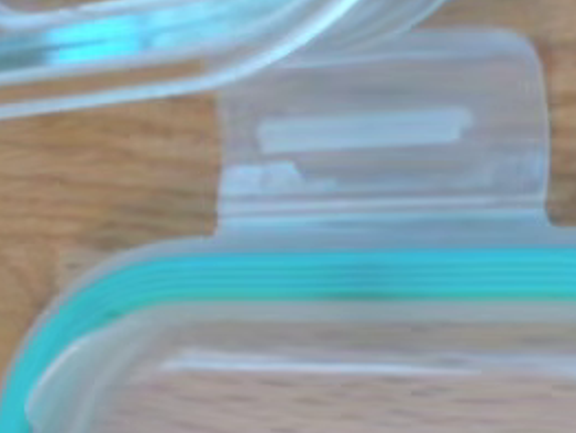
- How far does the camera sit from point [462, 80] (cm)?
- about 17.6cm
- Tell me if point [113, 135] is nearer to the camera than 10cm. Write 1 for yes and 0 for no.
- 0
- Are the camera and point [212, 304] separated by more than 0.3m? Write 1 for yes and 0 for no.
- 0
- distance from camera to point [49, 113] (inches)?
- about 8.3in
